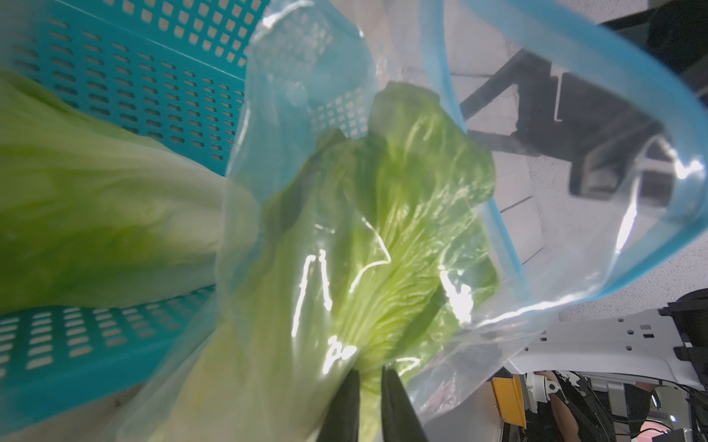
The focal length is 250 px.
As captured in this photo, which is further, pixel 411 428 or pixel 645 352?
pixel 645 352

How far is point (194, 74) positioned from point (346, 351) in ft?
0.90

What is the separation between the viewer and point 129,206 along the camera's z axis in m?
0.12

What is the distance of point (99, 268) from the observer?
117 mm

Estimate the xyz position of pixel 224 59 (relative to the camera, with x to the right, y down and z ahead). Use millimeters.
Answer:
(-137, -162, 244)

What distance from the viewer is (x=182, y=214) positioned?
141 mm

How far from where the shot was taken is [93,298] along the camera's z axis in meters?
0.12

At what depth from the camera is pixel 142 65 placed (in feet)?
0.66

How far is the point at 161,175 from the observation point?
13.7 centimetres

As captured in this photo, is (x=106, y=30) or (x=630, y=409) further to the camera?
(x=630, y=409)

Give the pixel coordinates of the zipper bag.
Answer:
(575, 237)

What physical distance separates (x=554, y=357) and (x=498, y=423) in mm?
601

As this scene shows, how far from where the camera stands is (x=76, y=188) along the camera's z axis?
109 mm

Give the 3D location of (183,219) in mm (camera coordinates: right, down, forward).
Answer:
(-103, -8, 142)

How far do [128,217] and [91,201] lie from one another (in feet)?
0.04

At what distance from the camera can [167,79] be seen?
0.699 ft

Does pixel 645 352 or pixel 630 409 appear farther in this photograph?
pixel 630 409

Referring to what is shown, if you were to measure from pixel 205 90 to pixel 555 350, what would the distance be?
20.29 inches
